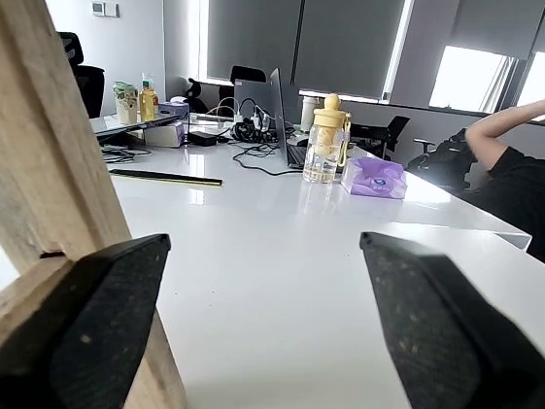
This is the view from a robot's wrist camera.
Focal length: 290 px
<question>From this vantage point, how far off is pixel column 172, row 165?
A: 0.680 meters B: 0.146 meters C: 0.315 meters</question>
<answer>A</answer>
<question>distance from pixel column 508, row 230 to pixel column 329, row 136?
A: 0.374 meters B: 1.728 meters C: 0.804 meters D: 0.174 meters</question>
<answer>A</answer>
<question>Is it pixel column 304, row 278 or pixel column 227, row 387 that's farther from the camera?
A: pixel column 304, row 278 B: pixel column 227, row 387</question>
<answer>A</answer>
<question>Between pixel column 329, row 136 and pixel column 343, row 334, which is at greater depth?
A: pixel column 329, row 136 B: pixel column 343, row 334</question>
<answer>A</answer>
<question>Tell me how far it is between pixel column 172, row 165 and pixel column 343, row 334.
A: 0.910 meters B: 1.465 meters C: 0.565 meters</question>
<answer>C</answer>
<question>Would you say pixel column 439, row 214 sits under 1 meter away from the camera?
A: No B: Yes</question>
<answer>B</answer>
